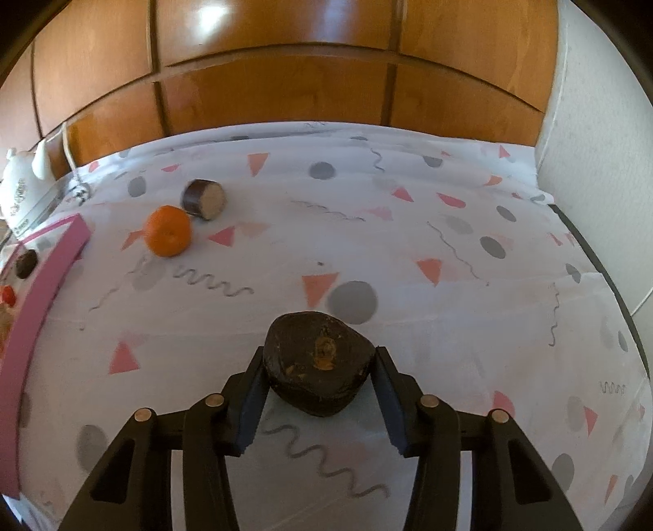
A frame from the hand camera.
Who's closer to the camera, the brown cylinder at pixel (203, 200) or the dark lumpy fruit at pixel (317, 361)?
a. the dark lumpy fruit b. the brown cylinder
a
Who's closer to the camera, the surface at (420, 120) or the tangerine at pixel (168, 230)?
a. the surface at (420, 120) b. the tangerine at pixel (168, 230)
b
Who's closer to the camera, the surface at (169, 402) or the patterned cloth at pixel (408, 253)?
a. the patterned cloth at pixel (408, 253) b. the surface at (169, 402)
b
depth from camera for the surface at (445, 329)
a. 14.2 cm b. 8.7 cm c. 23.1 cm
a
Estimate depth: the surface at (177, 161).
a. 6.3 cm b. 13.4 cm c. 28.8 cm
c
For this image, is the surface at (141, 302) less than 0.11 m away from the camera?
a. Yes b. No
b
